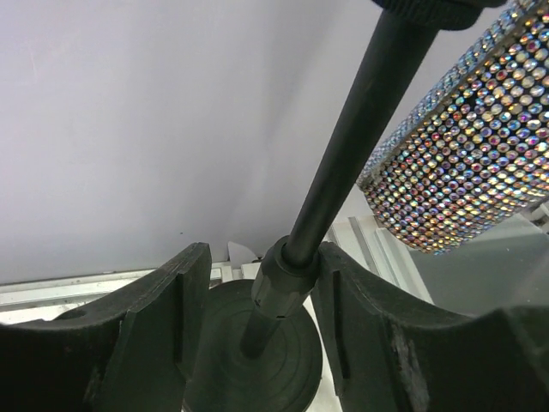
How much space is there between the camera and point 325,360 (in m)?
0.26

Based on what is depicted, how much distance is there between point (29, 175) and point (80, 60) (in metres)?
0.09

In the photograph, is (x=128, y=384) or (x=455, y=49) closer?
(x=128, y=384)

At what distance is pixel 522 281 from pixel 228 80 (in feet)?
1.12

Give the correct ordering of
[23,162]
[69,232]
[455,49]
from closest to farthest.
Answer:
[23,162] → [455,49] → [69,232]

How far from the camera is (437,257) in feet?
1.09

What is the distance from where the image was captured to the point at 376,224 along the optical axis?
34.3cm

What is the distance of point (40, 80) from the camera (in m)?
0.16

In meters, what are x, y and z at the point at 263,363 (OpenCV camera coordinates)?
(-0.009, 0.108, 0.232)

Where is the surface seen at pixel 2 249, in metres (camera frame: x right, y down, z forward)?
(-0.199, 0.030, 0.242)

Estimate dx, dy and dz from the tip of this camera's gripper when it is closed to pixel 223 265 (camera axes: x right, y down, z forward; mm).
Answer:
(-41, 31, 147)

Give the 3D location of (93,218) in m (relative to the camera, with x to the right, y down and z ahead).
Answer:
(-0.132, 0.008, 0.242)

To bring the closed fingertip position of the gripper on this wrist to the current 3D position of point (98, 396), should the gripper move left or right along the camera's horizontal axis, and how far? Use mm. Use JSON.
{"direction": "left", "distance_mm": 28}

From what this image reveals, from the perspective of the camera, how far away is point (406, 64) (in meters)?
0.06

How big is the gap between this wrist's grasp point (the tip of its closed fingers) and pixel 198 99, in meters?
0.10

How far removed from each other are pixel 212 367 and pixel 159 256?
0.11m

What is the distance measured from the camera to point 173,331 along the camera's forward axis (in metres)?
0.10

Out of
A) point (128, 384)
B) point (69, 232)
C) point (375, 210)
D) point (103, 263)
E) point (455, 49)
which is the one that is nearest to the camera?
point (128, 384)

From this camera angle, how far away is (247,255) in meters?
0.31

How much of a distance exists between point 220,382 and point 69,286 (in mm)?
139

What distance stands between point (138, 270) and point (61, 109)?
15.2 cm

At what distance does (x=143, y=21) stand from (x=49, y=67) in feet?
0.16

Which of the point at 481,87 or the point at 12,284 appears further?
the point at 12,284

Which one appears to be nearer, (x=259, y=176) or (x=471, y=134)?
(x=471, y=134)

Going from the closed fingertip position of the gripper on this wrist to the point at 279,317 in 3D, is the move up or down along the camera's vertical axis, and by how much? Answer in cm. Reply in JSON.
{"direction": "down", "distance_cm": 3.0}

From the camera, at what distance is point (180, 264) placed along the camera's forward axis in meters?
0.12

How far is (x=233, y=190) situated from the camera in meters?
0.26
